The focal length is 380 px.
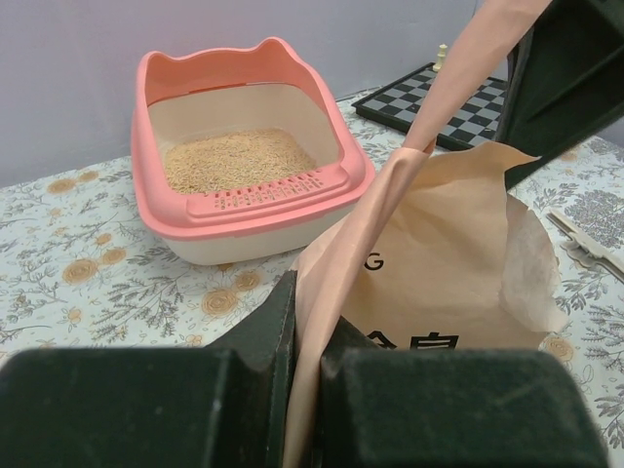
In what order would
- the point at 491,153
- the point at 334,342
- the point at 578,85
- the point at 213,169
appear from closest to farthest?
the point at 334,342 → the point at 491,153 → the point at 578,85 → the point at 213,169

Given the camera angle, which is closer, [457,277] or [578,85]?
[457,277]

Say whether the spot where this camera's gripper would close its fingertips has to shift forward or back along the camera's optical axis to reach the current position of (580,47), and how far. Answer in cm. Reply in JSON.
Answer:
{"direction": "forward", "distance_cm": 3.2}

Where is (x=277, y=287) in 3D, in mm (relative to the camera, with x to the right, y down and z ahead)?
(-9, 16, 127)

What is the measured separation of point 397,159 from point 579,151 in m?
0.724

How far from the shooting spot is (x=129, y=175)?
60.3 cm

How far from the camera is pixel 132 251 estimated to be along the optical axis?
0.482 m

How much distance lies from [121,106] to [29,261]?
0.293 metres

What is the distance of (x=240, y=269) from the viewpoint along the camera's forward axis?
458 millimetres

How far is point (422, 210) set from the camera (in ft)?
0.433

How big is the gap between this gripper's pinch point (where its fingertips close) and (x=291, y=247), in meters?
0.311

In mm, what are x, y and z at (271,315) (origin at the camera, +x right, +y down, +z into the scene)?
(-9, 20, 100)

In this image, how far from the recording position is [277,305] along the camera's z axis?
0.108 meters

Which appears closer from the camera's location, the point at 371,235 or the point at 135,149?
the point at 371,235

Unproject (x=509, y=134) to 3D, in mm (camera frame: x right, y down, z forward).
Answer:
(106, -53, 196)

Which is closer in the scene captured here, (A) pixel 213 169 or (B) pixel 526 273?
(B) pixel 526 273

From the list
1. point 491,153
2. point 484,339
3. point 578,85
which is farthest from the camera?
point 578,85

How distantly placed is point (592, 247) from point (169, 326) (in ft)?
1.669

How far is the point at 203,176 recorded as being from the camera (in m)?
0.552

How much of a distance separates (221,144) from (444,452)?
66.5 centimetres

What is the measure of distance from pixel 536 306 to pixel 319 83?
1.419 ft

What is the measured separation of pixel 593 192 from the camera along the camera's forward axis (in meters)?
0.564

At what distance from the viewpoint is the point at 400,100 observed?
2.438 feet

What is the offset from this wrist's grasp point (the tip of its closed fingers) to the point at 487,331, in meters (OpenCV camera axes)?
(0.074, 0.019, 0.001)

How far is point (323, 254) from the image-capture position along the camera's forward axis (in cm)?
10.1

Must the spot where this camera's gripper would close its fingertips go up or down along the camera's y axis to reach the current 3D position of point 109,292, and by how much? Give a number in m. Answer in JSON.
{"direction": "down", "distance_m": 0.044}

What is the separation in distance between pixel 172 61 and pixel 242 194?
0.285 m
